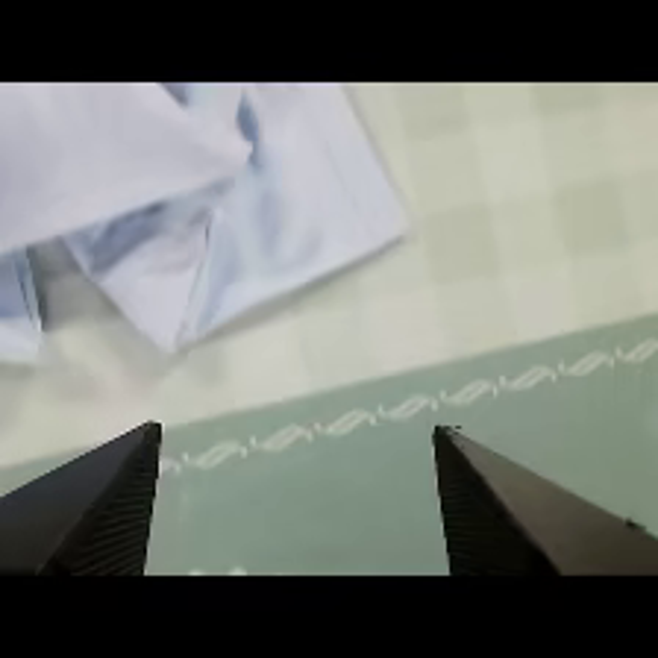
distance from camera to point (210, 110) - 37.0 centimetres
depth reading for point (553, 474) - 38.9 centimetres
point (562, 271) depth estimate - 39.6 centimetres
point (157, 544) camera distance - 35.7 centimetres
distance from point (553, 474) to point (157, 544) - 21.6 centimetres
